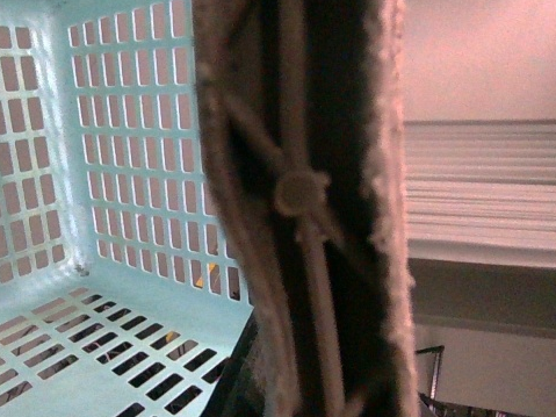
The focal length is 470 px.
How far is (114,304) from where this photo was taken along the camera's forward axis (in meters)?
0.32

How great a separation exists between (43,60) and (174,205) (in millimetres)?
131

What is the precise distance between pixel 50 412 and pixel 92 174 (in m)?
0.16

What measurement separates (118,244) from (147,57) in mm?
138

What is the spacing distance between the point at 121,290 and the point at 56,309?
0.05 meters

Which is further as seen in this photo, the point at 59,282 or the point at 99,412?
the point at 59,282

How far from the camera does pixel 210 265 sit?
0.995ft

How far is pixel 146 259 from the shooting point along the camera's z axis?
327mm

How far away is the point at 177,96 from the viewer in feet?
0.90

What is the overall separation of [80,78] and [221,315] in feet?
0.60

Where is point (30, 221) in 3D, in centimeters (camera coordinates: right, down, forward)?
(-17.5, 0.9, 31.6)

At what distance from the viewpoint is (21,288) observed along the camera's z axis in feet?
1.04

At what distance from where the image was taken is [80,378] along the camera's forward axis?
0.863ft

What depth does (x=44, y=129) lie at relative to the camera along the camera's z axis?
0.31 metres

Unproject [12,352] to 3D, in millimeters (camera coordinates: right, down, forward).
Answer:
(-167, 90, 278)

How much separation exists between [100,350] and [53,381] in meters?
0.03

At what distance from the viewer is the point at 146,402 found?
248mm

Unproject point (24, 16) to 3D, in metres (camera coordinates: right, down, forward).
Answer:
(-0.161, -0.122, 0.282)

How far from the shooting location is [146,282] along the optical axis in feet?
1.08
